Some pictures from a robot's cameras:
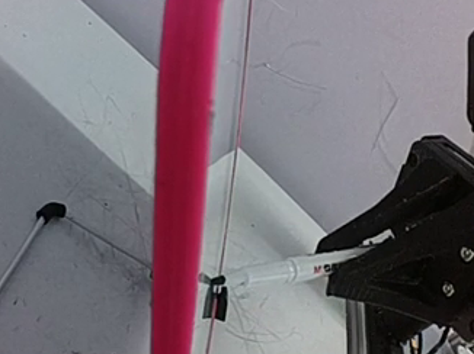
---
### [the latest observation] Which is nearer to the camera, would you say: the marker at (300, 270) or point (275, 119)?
The marker at (300, 270)

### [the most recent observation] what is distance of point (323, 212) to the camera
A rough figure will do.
76 cm

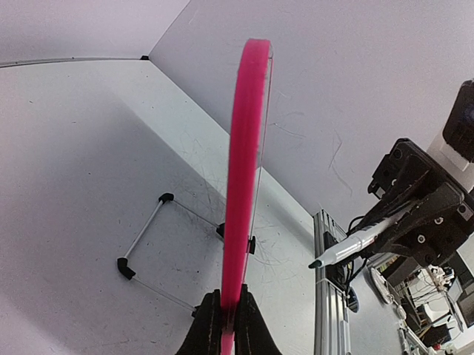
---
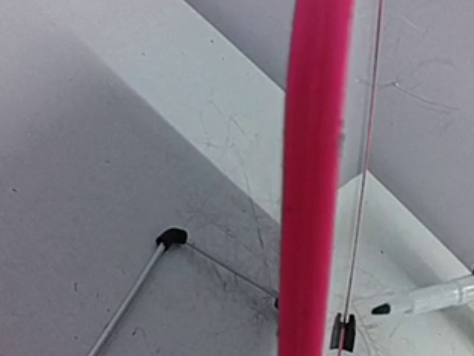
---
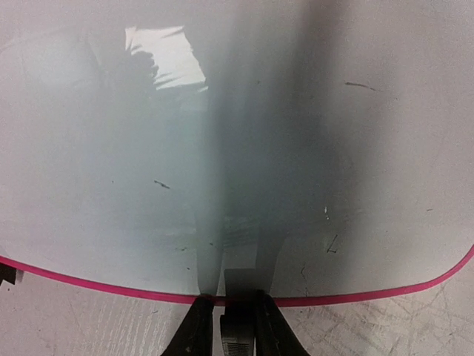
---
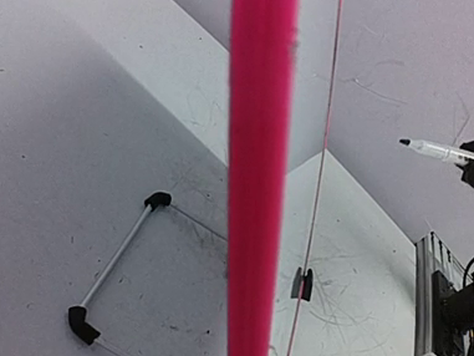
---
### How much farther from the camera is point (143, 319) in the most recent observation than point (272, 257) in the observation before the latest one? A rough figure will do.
17 cm

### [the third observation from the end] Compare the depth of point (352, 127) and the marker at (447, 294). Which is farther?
Point (352, 127)

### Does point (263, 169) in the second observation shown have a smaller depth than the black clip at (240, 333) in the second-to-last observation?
No

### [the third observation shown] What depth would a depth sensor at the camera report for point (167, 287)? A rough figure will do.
34 cm

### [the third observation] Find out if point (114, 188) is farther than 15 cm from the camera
Yes

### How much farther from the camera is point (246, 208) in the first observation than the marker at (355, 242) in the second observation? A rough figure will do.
50 cm

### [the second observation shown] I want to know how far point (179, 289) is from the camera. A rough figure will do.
28 cm

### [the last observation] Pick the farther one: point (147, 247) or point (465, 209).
Point (465, 209)

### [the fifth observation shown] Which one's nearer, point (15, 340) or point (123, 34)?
Point (15, 340)

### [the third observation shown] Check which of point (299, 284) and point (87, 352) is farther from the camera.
Point (87, 352)

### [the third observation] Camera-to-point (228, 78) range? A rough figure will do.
63 cm

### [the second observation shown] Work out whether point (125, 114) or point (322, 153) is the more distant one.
Point (322, 153)

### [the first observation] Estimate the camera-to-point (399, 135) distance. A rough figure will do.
71 cm

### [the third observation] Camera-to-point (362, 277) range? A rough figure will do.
51 cm

